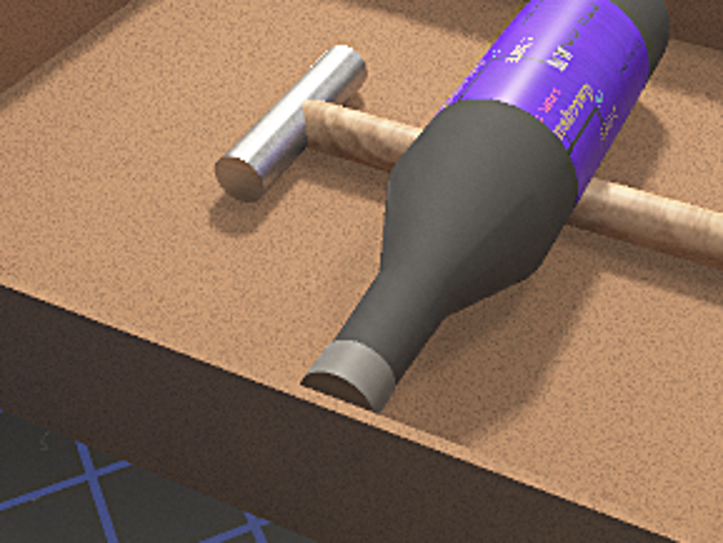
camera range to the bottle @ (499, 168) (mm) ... 463
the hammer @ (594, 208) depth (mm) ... 524
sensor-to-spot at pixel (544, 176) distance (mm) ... 474
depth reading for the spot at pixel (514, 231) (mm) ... 463
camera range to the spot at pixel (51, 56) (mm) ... 657
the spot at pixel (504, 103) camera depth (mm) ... 489
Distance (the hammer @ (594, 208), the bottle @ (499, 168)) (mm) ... 81
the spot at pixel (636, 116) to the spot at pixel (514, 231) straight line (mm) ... 186
